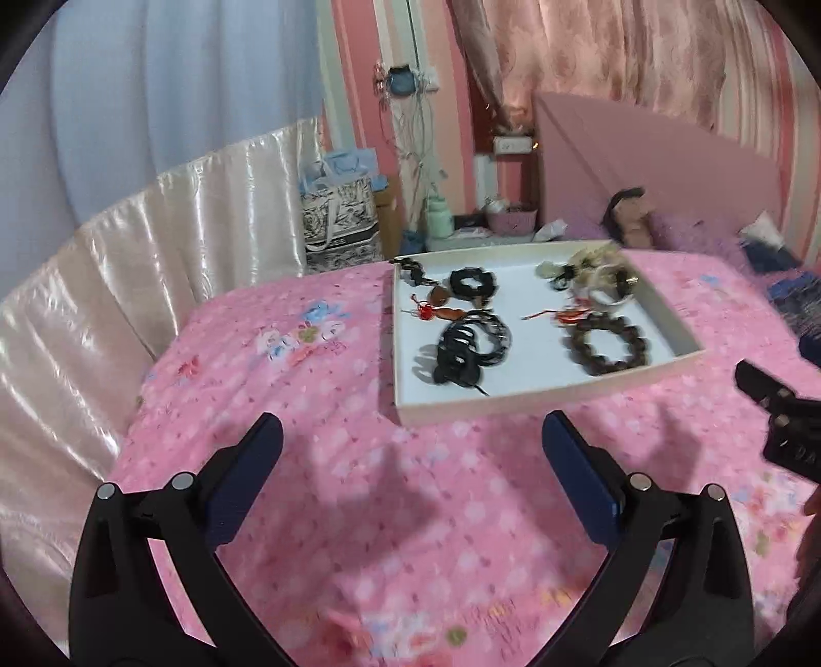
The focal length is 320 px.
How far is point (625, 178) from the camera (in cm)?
95.5
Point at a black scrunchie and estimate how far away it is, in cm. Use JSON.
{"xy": [480, 295], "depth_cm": 37.7}
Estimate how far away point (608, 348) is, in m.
0.299
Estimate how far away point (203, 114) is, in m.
0.373
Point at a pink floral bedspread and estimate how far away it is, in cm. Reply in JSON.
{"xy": [386, 543], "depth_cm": 19.3}
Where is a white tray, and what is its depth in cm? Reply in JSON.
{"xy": [537, 378], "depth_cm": 28.8}
